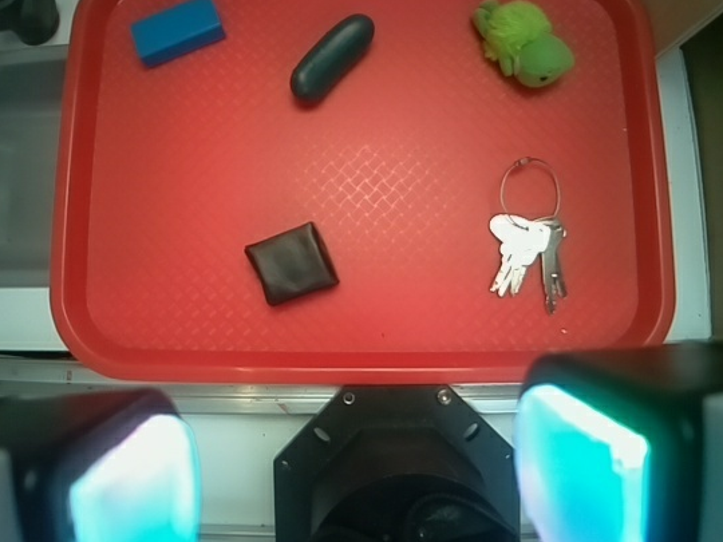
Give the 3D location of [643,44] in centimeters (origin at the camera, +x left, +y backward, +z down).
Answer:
(-19.7, -28.9, -15.8)

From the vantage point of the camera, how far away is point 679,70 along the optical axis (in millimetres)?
305

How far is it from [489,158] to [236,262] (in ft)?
0.58

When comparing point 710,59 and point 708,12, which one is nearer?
point 708,12

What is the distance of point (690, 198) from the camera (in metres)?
0.30

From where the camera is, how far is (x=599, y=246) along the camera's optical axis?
0.941 feet

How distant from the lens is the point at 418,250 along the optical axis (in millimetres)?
283

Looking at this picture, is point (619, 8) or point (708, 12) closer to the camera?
point (708, 12)

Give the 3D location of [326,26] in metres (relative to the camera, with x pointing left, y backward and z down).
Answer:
(0.024, -0.294, -0.167)

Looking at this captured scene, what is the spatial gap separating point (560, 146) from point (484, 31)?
0.09 meters

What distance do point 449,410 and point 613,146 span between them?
210mm

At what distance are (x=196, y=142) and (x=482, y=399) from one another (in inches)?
9.64

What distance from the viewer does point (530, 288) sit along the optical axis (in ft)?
0.92

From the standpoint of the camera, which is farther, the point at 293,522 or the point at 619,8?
the point at 619,8

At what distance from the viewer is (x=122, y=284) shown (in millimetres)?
276

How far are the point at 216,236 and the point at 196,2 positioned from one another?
15.8 cm

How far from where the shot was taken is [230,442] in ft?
0.90

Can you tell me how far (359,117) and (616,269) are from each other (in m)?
0.20

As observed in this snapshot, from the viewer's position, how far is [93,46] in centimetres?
28.2

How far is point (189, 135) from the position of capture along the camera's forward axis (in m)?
0.28

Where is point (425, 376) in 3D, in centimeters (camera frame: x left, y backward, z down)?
(-3.8, -26.4, 6.3)
